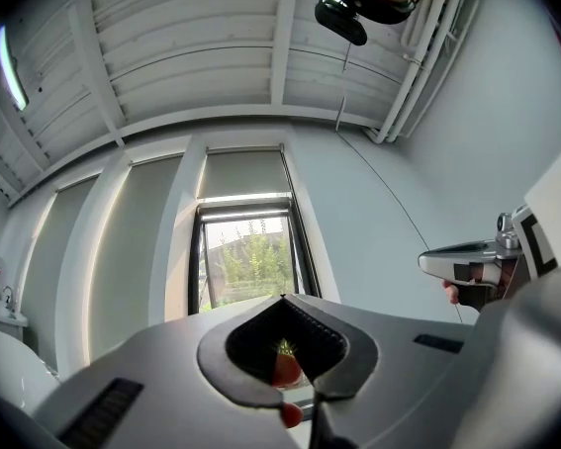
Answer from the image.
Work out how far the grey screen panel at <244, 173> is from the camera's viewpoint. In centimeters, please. Approximately 120.9 centimeters.
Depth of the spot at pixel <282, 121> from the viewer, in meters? Approximately 1.356 meters.
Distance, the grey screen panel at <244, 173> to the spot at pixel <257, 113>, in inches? Approximately 23.6 inches.
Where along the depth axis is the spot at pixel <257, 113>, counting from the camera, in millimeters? Approximately 1177 millimeters.
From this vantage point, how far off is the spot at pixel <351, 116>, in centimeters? Approximately 127.4 centimeters.
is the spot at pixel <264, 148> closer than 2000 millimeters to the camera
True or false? True.
